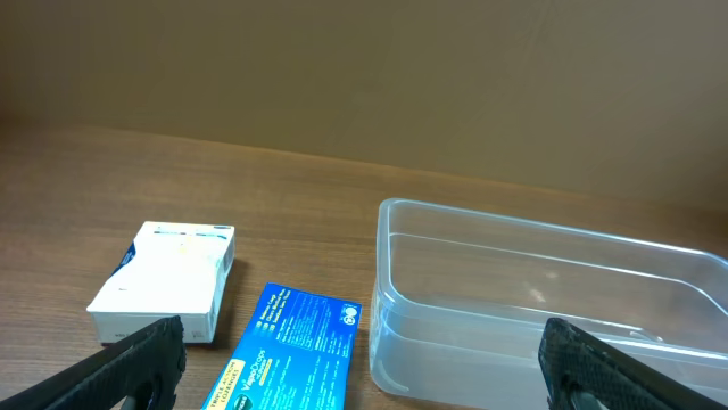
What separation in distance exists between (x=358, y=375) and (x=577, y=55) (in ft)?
1.760

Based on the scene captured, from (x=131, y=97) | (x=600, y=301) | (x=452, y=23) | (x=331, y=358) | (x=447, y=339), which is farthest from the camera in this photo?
(x=131, y=97)

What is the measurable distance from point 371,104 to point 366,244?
0.248m

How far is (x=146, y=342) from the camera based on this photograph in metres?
0.080

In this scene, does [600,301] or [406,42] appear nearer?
[600,301]

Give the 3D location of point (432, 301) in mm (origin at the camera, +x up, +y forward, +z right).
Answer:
(-90, 350, 64)

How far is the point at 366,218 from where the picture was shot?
1.544 feet

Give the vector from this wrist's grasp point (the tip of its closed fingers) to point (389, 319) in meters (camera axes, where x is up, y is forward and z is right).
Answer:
(-0.035, 0.128, 0.016)

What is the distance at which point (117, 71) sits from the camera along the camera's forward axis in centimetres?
53.0

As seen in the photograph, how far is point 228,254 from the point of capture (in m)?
0.322

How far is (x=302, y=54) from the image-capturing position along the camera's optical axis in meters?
0.525

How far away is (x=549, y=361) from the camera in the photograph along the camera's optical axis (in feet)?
0.297

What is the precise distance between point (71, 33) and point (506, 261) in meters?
0.629

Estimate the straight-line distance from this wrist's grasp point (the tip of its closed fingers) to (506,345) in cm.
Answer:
16.8

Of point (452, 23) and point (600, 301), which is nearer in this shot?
point (600, 301)

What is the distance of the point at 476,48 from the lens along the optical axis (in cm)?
52.8

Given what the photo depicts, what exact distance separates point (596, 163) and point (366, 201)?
425 mm

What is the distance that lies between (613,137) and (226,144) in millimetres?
637

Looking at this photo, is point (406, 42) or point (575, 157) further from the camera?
point (575, 157)

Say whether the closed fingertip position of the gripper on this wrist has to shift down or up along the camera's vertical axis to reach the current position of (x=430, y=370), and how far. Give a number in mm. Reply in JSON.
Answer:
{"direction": "down", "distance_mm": 76}

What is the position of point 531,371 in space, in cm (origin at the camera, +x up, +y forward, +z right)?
(-10.8, 23.9, 10.8)

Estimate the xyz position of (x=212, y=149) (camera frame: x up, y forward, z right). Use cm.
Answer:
(8.6, 56.7, -23.6)

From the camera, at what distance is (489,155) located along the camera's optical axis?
0.622 metres

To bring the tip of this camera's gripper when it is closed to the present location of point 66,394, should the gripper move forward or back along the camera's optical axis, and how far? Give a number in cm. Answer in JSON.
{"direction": "back", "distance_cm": 3.6}

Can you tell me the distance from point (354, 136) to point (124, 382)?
1.785 ft

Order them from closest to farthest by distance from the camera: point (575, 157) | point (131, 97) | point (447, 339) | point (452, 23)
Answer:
1. point (447, 339)
2. point (452, 23)
3. point (131, 97)
4. point (575, 157)

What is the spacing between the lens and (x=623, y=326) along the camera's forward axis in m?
0.372
